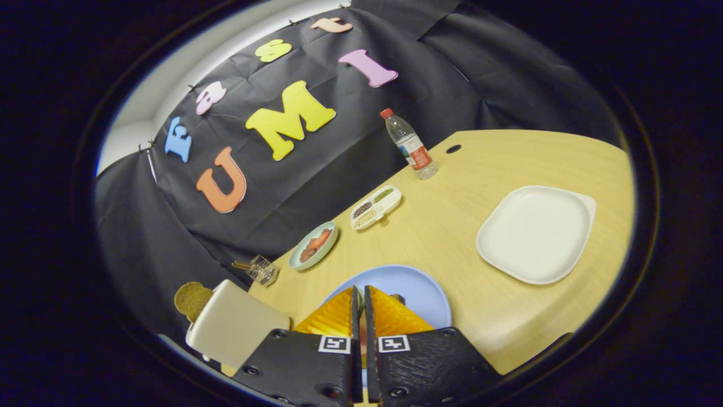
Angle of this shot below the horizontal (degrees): 18
